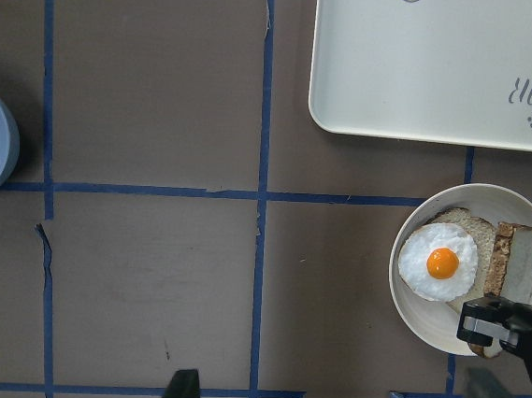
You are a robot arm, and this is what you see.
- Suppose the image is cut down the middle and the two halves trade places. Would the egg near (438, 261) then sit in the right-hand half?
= no
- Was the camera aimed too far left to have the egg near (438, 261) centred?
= yes
